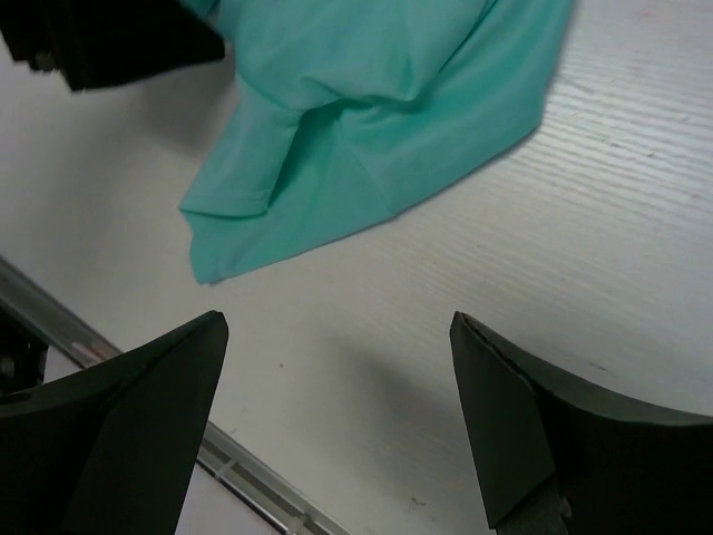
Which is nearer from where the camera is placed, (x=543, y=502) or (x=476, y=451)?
(x=543, y=502)

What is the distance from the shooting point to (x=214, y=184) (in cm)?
25.8

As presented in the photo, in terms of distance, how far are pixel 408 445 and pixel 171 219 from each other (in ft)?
0.704

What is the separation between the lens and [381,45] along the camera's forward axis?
200 mm

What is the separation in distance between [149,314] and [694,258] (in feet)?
1.065

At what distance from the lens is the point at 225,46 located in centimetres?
26.8

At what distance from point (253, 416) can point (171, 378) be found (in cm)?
19.2

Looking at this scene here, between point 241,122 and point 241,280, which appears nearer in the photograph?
point 241,122

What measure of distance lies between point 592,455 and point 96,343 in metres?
0.379

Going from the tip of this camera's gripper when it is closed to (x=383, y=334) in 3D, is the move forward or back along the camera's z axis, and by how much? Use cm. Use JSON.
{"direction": "forward", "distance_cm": 8.8}

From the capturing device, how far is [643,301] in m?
0.183

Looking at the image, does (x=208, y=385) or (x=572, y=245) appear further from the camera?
(x=572, y=245)

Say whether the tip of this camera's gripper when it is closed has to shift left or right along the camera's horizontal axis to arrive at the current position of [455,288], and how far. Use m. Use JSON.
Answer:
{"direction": "right", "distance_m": 0.055}

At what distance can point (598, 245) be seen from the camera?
7.43 inches

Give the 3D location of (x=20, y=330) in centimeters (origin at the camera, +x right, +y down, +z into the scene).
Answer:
(-30.0, 5.0, 38.4)

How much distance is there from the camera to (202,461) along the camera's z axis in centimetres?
30.1

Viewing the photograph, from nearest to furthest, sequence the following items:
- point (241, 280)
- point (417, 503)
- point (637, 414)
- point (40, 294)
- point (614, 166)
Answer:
point (637, 414)
point (614, 166)
point (417, 503)
point (241, 280)
point (40, 294)

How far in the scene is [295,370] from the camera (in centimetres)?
26.5

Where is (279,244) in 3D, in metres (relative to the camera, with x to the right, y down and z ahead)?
(-0.046, -0.018, 0.260)

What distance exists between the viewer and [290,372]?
0.875ft

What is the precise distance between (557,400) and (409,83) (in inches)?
6.37

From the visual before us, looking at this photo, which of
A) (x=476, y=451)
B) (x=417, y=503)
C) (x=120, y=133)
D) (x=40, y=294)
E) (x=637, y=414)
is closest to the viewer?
(x=637, y=414)

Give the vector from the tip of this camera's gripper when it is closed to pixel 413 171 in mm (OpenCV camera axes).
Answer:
(34, -66, 61)

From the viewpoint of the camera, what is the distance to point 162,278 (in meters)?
0.310

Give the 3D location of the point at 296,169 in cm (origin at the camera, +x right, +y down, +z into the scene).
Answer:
(-3.4, -5.9, 24.8)

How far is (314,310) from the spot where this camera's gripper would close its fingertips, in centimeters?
10.8

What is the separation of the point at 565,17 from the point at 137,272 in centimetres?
30.6
